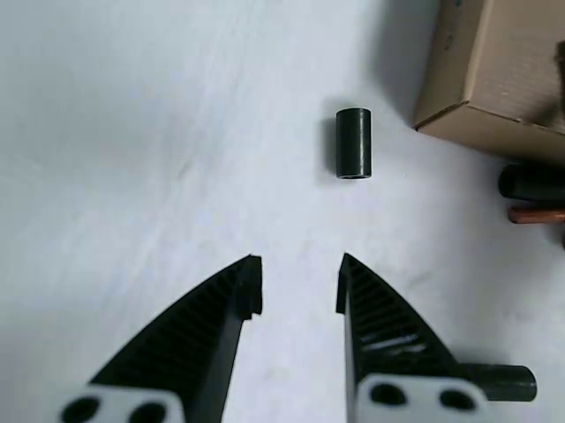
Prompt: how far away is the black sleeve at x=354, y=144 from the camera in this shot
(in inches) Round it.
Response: Around 8 inches.

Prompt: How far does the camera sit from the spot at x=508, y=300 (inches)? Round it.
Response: It's 9 inches away.

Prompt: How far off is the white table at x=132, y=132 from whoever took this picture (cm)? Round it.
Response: Close to 22 centimetres.

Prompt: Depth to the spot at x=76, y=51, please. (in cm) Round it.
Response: Around 22 centimetres.

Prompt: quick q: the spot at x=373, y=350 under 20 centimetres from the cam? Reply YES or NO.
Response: YES.

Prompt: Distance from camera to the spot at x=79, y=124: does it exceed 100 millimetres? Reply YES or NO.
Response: YES.

